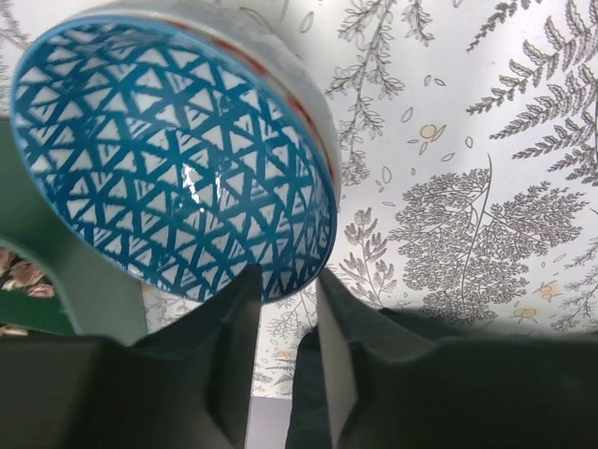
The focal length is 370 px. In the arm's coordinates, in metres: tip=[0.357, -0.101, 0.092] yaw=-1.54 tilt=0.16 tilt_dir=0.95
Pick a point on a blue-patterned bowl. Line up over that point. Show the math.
Blue-patterned bowl: at (178, 151)
Spot straight below the gripper: (289, 267)
Gap right in the picture ≈ -0.058 m
Gap up in the picture ≈ 0.024 m
Picture right, in the arm's axes = (cos(yaw), sin(yaw)) = (cos(-1.54), sin(-1.54)) = (0.031, -1.000)
Picture up, in the arm's axes = (-sin(yaw), cos(yaw)) = (1.000, 0.031)
Move = gap right × picture right + gap up × picture up = -0.058 × (0.031, -1.000) + 0.024 × (1.000, 0.031) = (0.022, 0.059) m
New position = tip + move = (0.357, -0.101) + (0.022, 0.059) = (0.379, -0.042) m
Distance to move = √(0.022² + 0.059²) = 0.063 m
Lined up to begin with (within 0.02 m)? 0.063 ≥ 0.02, so no
